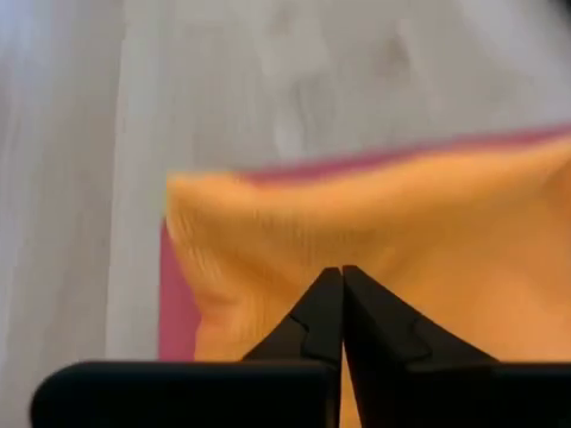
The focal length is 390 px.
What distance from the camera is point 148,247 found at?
7.81 inches

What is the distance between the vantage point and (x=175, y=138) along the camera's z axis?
23.0 centimetres

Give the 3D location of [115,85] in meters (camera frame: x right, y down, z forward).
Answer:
(-0.111, -0.085, 0.256)

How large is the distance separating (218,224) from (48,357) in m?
0.122

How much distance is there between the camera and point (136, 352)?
6.86 inches

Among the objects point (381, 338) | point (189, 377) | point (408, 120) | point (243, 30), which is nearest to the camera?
point (189, 377)

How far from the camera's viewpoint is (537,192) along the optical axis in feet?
0.402

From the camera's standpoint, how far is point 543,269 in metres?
0.125

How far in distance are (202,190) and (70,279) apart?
0.116m

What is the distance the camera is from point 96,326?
182 mm

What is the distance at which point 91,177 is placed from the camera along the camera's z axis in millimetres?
223

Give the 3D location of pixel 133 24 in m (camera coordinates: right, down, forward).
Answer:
(-0.110, -0.138, 0.285)

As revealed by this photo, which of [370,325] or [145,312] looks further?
[145,312]

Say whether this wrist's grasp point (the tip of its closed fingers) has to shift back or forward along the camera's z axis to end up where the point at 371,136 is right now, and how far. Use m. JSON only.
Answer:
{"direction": "forward", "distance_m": 0.109}

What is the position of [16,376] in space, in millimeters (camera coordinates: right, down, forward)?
(-121, 73, 175)

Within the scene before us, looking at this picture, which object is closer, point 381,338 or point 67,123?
point 381,338

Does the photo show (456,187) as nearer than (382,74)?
Yes

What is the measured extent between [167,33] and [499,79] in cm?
22.4

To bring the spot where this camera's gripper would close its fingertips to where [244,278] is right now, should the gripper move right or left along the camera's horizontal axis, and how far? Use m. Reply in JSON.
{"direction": "left", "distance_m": 0.028}

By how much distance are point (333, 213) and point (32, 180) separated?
194 mm

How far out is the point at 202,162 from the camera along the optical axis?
22.0 cm

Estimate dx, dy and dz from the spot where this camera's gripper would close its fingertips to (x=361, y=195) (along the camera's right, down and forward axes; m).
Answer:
(0.009, -0.025, 0.014)

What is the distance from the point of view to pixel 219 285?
0.400ft

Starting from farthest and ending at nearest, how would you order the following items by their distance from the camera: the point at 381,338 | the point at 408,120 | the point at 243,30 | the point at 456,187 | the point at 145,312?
1. the point at 243,30
2. the point at 408,120
3. the point at 145,312
4. the point at 456,187
5. the point at 381,338

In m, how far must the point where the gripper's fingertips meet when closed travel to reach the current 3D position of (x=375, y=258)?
0.022

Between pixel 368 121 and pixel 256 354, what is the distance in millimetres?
186

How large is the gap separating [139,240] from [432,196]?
14.7 centimetres
